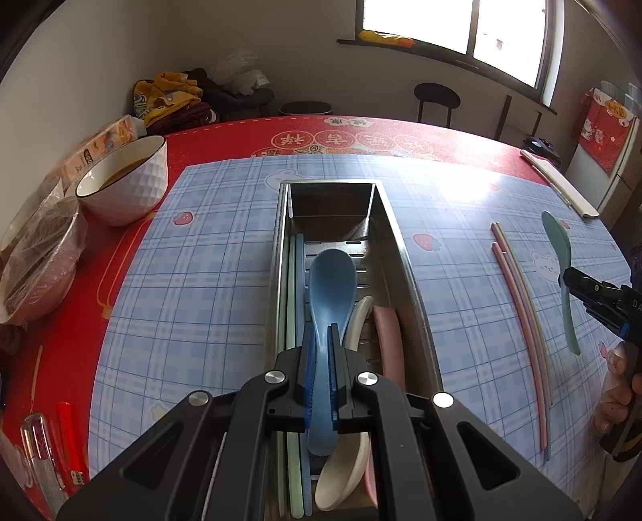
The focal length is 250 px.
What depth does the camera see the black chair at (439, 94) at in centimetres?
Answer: 88.3
